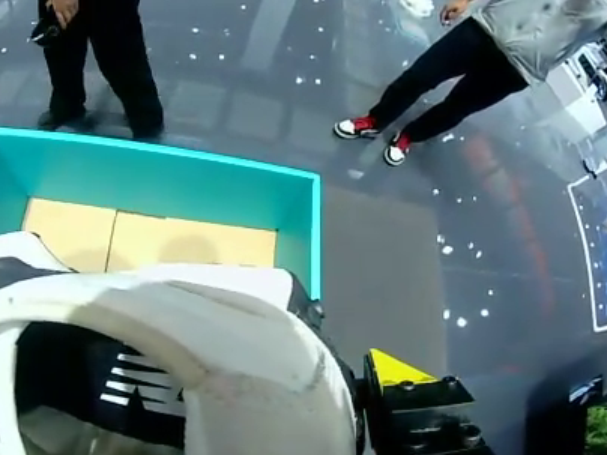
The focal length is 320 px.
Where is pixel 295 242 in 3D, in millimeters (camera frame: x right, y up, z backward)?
(-9, -15, -326)

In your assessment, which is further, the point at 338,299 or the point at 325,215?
the point at 325,215

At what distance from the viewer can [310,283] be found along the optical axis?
26.7cm

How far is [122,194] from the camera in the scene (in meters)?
0.319

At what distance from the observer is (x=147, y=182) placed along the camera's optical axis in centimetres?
29.9

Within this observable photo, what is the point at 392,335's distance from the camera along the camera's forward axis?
1.407ft

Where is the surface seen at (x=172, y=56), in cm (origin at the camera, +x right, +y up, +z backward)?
(-27.0, 33.9, -53.2)

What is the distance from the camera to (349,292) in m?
0.431

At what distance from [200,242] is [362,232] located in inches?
9.28

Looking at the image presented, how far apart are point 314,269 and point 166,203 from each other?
0.191m

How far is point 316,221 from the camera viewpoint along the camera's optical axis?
286 millimetres

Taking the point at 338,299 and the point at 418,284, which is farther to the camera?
the point at 418,284

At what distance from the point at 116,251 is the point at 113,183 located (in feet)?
0.286

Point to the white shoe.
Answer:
[154, 343]

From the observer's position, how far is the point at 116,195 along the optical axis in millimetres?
321

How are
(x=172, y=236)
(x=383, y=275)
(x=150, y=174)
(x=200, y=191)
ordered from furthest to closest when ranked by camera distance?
(x=383, y=275)
(x=172, y=236)
(x=200, y=191)
(x=150, y=174)

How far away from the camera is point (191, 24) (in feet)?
1.906

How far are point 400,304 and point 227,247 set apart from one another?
10.33 inches
